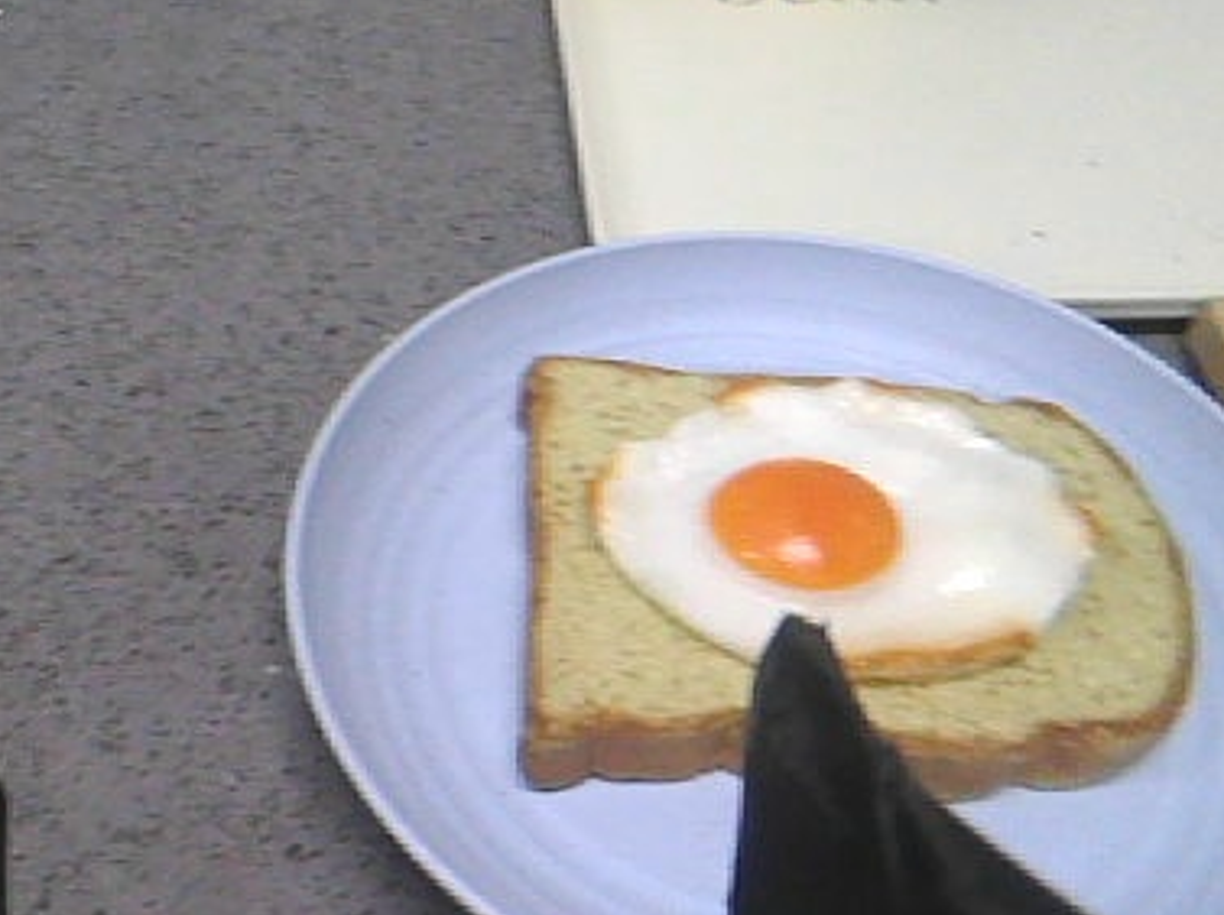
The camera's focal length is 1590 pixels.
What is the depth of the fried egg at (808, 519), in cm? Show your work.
Physical size ≈ 10.4 cm
Endpoints: (595, 485), (1086, 564)
Apparent size = √((1086 - 595)² + (564 - 485)²) = 497 px
Distance = focal length × physical size / apparent size = 1590 × 10.4 / 497 = 33.3 cm
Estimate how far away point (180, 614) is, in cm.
36.6
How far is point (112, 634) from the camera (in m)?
0.36
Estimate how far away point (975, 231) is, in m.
0.47
